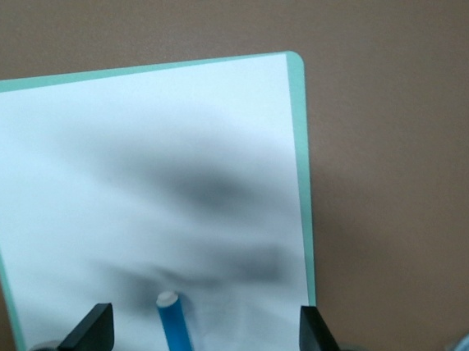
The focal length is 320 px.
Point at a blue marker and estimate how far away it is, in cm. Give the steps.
Location: (179, 348)
Edge pixels: (168, 346), (190, 340)
Span in pixels = √((190 − 168)² + (346 − 340)²) = 23 px
True span ≈ 1.5 cm
Distance = focal length × true span ÷ span in pixels = 320 × 1.5 ÷ 23 = 20.9 cm
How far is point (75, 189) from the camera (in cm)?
21.2
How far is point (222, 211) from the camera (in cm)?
21.6
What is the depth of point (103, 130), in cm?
20.6
